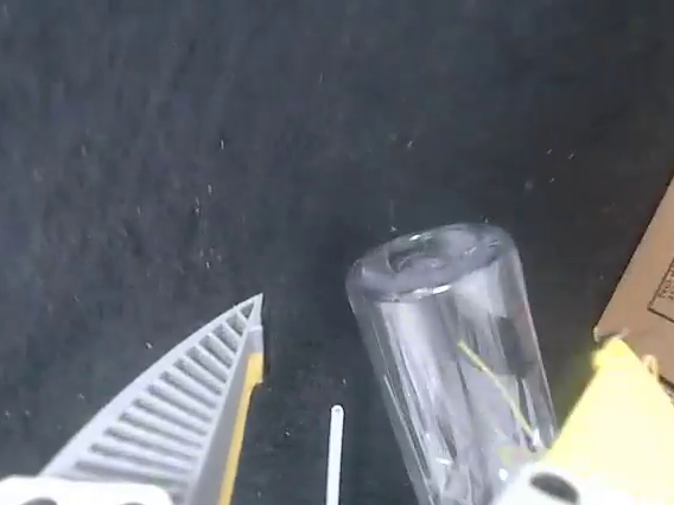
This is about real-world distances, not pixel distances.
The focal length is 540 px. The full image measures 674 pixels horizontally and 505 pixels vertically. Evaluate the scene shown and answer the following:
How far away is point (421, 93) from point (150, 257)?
86mm

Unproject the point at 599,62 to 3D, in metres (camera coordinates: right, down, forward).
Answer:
(0.071, -0.051, 0.146)

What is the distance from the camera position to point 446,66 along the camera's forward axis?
0.143 meters

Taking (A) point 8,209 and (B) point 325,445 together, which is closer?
(A) point 8,209

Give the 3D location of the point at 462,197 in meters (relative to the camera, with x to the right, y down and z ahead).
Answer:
(0.035, -0.015, 0.151)

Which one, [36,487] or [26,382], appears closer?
[36,487]

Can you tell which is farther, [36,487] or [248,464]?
[248,464]

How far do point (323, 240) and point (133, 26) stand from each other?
0.073 metres

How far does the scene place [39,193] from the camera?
0.463ft

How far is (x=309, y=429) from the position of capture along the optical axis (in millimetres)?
163

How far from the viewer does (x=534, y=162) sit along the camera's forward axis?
0.495 ft

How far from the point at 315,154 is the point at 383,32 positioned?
36mm

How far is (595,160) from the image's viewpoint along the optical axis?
5.99 inches

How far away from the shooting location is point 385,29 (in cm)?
13.9

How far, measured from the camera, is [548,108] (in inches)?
5.82

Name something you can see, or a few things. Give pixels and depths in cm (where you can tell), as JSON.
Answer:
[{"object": "loose dip tube", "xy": [334, 471], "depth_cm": 16.7}, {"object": "bottle", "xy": [450, 339]}]

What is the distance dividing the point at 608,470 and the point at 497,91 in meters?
0.098

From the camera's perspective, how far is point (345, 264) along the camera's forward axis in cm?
15.3
